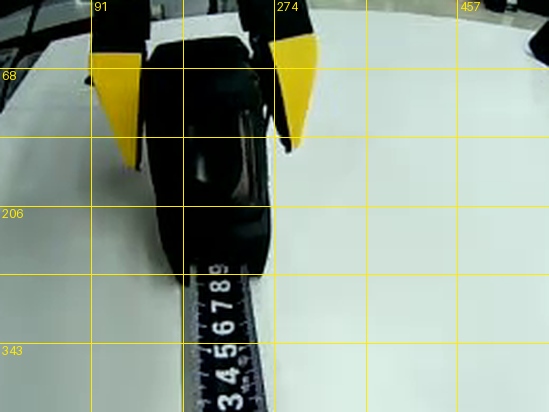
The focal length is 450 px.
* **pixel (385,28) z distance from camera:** 47.9 cm.
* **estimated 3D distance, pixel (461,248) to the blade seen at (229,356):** 12.8 cm.
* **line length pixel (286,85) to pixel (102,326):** 12.3 cm.
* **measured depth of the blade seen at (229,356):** 14.5 cm.
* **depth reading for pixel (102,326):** 16.5 cm.
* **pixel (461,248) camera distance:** 20.7 cm.
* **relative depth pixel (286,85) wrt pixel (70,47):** -25.4 cm.
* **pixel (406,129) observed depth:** 29.3 cm.
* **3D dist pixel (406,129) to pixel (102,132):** 20.4 cm.
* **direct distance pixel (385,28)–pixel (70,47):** 34.9 cm.
